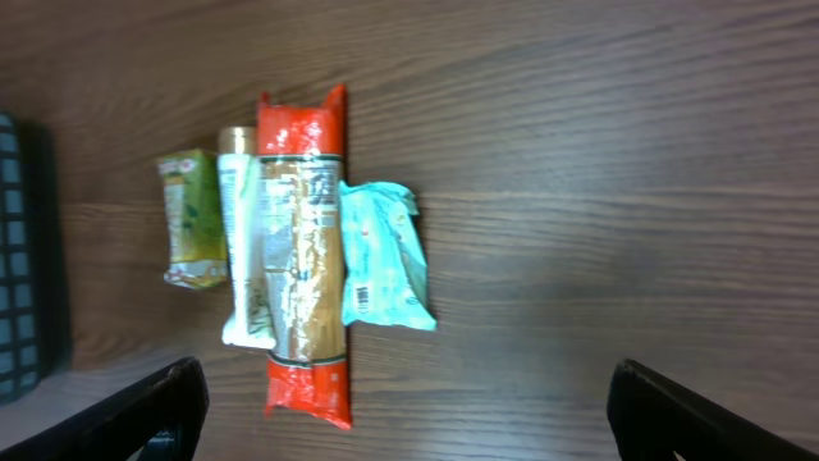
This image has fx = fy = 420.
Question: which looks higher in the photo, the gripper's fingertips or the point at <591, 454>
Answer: The gripper's fingertips.

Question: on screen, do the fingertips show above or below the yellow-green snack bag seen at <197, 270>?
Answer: Below.

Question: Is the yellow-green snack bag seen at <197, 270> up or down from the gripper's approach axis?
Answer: Down.

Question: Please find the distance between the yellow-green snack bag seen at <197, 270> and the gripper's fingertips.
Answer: Approximately 36.0 centimetres.

